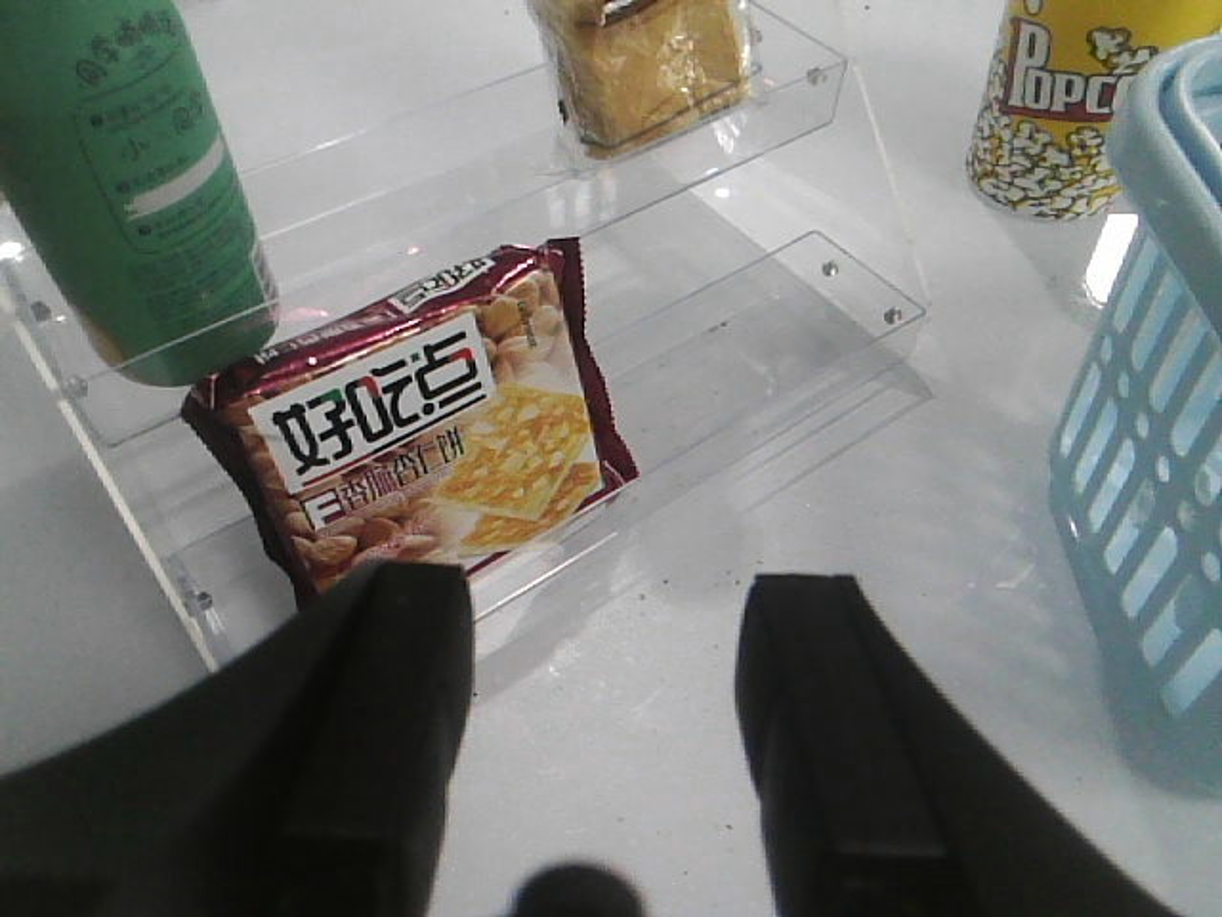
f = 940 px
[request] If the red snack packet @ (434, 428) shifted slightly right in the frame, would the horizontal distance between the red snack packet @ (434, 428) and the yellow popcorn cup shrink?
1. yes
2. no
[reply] 1. yes
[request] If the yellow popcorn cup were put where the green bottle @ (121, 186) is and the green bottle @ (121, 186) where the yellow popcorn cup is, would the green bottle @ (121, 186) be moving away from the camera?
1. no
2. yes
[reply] 2. yes
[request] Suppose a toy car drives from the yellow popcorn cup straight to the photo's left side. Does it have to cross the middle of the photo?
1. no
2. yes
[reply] 2. yes
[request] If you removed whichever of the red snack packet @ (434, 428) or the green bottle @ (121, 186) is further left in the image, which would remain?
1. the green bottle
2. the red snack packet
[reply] 2. the red snack packet
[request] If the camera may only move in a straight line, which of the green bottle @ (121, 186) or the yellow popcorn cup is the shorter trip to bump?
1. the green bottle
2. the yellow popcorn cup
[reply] 1. the green bottle
